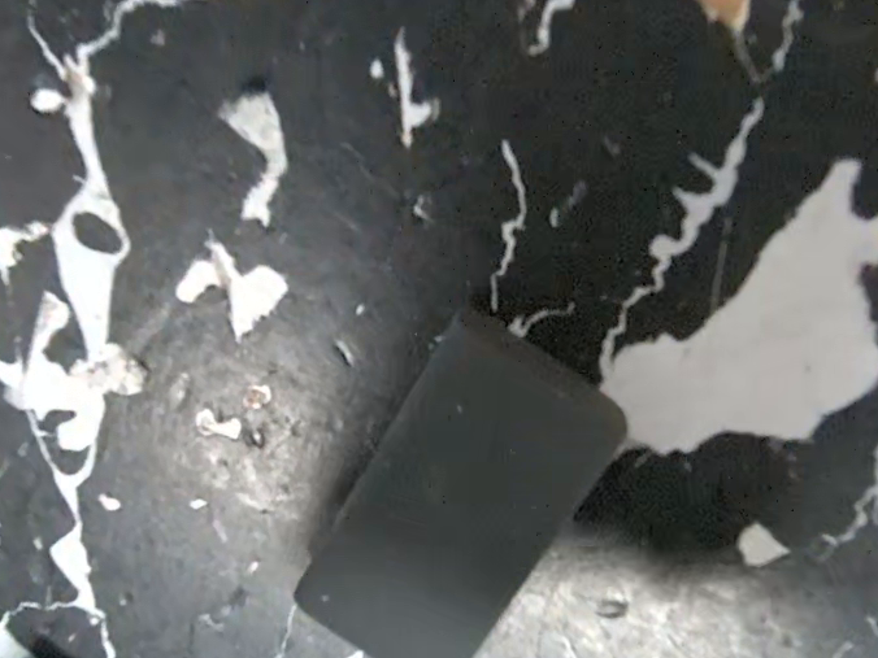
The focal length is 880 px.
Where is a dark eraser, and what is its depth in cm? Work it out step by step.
Location: (499, 443)
Edge pixels: (361, 650), (551, 360)
Span in pixels = √((551 − 361)² + (650 − 360)²) = 347 px
Physical span ≈ 4.5 cm
Depth = focal length × physical span ÷ span in pixels = 880 × 4.5 ÷ 347 = 11.4 cm
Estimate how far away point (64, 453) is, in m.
0.128
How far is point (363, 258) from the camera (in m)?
0.114
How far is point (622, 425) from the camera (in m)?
0.107
